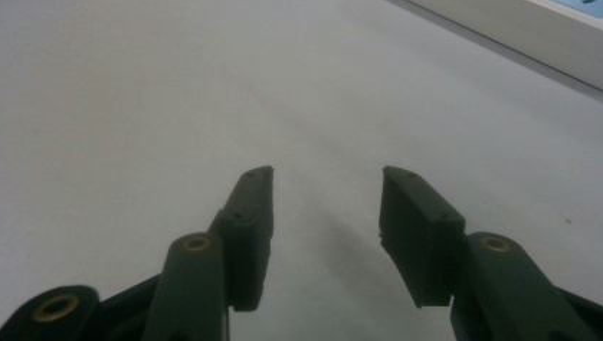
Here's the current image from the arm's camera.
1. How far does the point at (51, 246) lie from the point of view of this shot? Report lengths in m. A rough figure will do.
0.14 metres
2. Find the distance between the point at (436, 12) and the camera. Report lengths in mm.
194 millimetres
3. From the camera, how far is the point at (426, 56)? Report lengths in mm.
182 millimetres
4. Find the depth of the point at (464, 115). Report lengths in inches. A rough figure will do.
6 inches
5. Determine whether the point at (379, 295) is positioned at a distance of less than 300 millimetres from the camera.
yes
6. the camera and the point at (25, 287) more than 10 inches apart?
no
